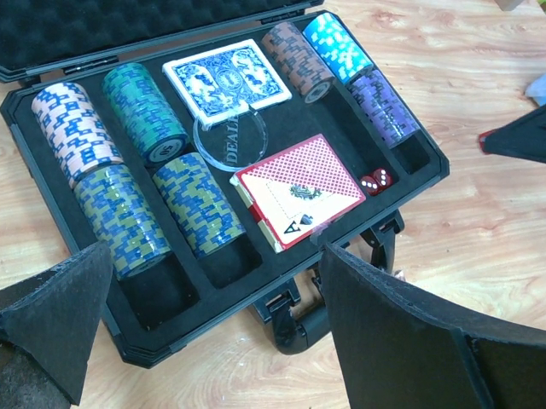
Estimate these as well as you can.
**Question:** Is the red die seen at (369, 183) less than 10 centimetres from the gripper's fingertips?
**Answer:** No.

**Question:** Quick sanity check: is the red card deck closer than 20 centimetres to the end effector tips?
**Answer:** Yes.

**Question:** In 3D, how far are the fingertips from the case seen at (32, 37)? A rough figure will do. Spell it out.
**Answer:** Twenty-three centimetres.

